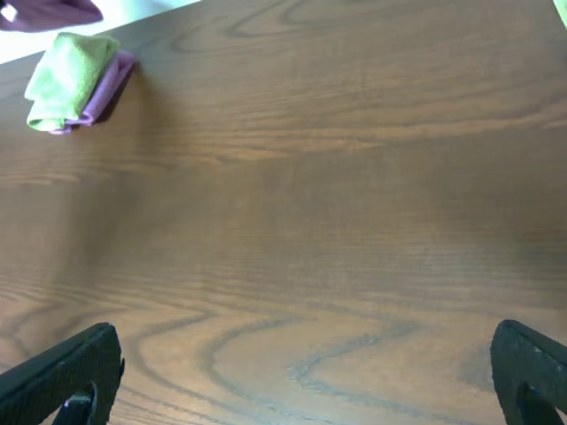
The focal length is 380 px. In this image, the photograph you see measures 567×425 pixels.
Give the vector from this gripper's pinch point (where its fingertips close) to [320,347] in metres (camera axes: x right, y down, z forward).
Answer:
(0.028, 0.081, 0.233)

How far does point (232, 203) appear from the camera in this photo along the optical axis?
437 mm

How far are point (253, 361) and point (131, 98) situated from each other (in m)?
0.467

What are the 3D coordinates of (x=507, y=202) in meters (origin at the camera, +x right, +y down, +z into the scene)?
(0.190, -0.009, 0.315)

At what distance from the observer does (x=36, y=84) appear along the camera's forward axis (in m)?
0.620

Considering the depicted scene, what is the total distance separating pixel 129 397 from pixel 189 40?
1.701 feet

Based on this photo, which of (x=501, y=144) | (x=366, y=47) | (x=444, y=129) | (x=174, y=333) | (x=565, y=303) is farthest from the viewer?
(x=366, y=47)

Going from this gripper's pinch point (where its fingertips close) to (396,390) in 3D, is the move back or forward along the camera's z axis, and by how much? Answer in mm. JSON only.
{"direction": "forward", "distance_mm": 195}

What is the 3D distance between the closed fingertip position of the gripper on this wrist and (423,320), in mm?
240

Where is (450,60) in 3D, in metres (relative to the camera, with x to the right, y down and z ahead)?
(0.179, -0.162, 0.399)

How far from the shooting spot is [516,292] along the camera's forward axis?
0.932 feet

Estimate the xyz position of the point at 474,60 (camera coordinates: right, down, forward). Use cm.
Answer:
(19.9, -15.8, 38.7)

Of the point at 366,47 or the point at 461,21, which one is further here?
the point at 366,47

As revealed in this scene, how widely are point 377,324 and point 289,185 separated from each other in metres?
0.172

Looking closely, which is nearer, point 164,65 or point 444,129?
point 444,129

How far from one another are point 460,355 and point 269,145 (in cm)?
29.3

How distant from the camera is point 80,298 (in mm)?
469

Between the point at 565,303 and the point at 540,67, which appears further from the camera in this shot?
the point at 540,67

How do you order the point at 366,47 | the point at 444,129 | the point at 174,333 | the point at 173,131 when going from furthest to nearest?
the point at 173,131
the point at 366,47
the point at 174,333
the point at 444,129

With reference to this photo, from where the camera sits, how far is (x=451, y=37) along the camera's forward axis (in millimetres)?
412

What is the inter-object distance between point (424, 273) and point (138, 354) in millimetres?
296

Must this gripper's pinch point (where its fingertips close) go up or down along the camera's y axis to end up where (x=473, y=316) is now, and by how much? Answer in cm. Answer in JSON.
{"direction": "down", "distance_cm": 4.7}

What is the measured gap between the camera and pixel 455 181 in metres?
0.341

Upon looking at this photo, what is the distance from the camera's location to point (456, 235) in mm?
321

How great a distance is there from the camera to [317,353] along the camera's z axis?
32.7cm

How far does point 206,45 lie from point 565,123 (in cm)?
49.3

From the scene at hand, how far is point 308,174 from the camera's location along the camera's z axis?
41.1 cm
